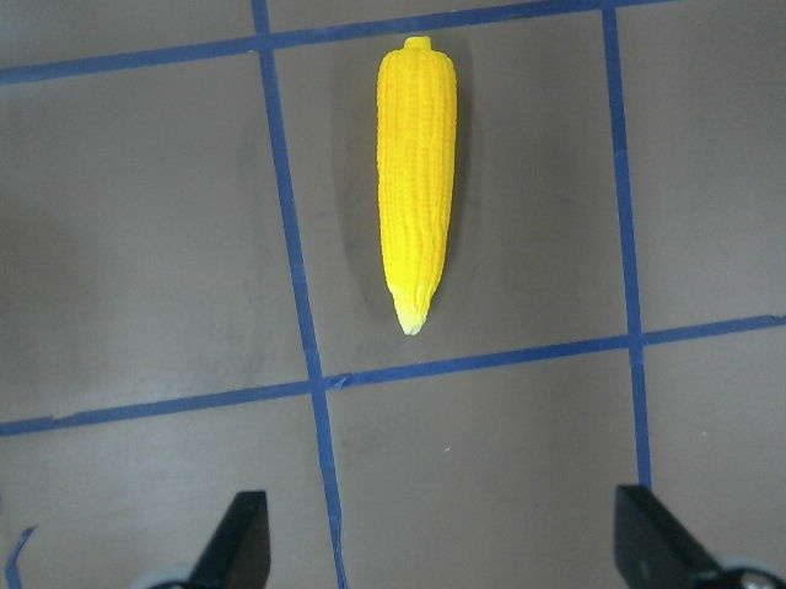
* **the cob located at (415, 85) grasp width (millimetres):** 48
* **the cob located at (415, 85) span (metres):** 0.191
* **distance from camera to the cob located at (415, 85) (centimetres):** 35.1
